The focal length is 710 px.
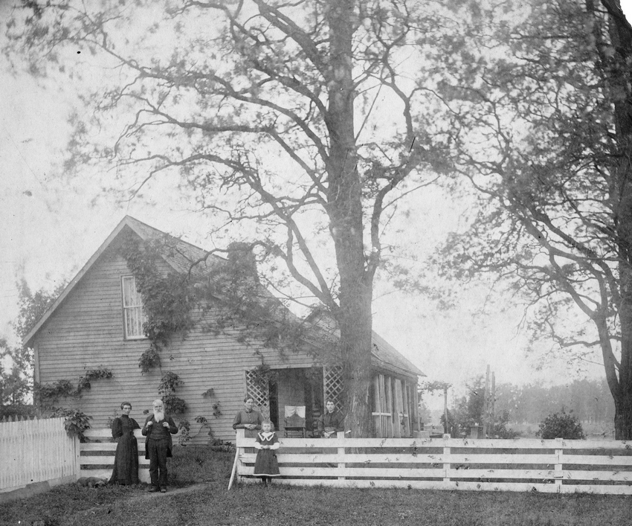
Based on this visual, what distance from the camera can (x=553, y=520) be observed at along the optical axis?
867 centimetres

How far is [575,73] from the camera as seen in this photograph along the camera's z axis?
12.5 meters

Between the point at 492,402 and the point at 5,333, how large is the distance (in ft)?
68.6

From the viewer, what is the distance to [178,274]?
14.3 meters

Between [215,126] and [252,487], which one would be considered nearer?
[252,487]

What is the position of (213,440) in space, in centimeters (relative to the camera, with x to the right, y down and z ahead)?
(-265, 458, 1847)

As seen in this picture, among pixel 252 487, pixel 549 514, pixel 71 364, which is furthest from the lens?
pixel 71 364

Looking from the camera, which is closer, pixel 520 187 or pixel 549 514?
pixel 549 514

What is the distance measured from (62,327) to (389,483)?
12217 millimetres

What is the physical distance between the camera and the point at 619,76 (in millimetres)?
11828

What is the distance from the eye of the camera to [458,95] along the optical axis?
44.3ft

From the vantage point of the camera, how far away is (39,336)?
67.0ft

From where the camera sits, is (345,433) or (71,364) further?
(71,364)

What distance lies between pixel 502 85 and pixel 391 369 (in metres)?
10.3

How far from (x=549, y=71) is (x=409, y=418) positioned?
17949 mm

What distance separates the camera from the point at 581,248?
12.9m

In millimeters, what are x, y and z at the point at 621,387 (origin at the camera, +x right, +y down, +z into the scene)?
(5683, 2320, 13242)

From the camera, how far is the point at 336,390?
19.2 meters

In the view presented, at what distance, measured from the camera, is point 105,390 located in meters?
19.9

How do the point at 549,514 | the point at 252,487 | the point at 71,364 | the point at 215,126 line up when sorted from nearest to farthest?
the point at 549,514, the point at 252,487, the point at 215,126, the point at 71,364

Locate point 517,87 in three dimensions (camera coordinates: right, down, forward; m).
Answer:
(3.84, -3.34, 13.56)

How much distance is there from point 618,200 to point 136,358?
13.1 m

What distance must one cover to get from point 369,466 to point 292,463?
1560mm
